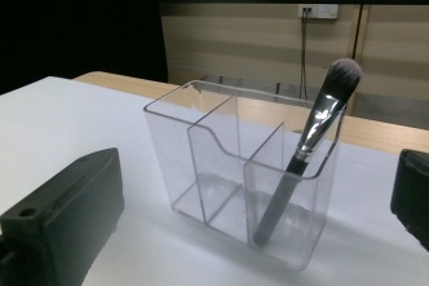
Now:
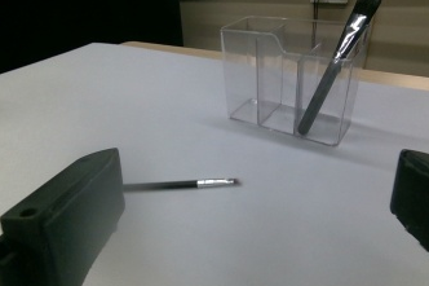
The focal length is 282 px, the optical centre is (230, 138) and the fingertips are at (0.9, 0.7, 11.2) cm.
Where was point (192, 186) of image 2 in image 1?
out of view
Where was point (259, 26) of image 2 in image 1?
[202, 100]
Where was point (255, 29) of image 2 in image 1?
[196, 104]
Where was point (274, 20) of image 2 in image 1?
[225, 89]
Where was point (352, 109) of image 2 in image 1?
[327, 201]
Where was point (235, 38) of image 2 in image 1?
[163, 124]
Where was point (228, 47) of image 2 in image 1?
[155, 133]
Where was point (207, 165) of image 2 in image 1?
out of view
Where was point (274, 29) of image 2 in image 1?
[220, 105]
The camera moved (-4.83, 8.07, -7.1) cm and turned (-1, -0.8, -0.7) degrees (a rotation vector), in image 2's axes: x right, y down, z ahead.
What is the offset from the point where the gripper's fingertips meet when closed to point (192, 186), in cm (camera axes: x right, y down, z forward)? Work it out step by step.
Match in image 1: out of view, so can't triangulate
Estimated depth ≈ 23.7 cm
Right of the camera = (x - centre x) * depth / focal length = (192 - 230) * 23.7 / 282 = -3.2 cm
Down from the camera = (y - centre y) * depth / focal length = (186 - 138) * 23.7 / 282 = 4.0 cm
From the fingertips = (right, down, depth) - fingertips = (-3.2, 4.0, 23.7) - (0.9, 0.7, 11.2) = (-4.1, 3.3, 12.5) cm
Would the fingertips close on that exact spot? no
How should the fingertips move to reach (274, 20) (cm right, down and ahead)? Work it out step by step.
Match in image 1: (225, 89)
Lens distortion: small
Without the rotation = (225, 89) rotated by (1, 0.8, 0.7) degrees = (230, 84)
Disparity in y = 84 - 20 = 64 px
Pixels from centre = 84 - 138 = -54 px
Depth = (focal length * move down - pixels from centre * move ahead) / disparity = (282 * 8.07 - (-54) * (-7.1)) / 64 = (2275.74 - 383.4) / 64 = 1892.34 / 64 = 29.6 cm
Right of the camera ≈ 4.7 cm
Down from the camera ≈ -12.6 cm
From the fingertips = (right, down, depth) - fingertips = (4.7, -12.6, 29.6) - (0.9, 0.7, 11.2) = (3.8, -13.3, 18.4) cm
Would the fingertips close on that exact spot? no
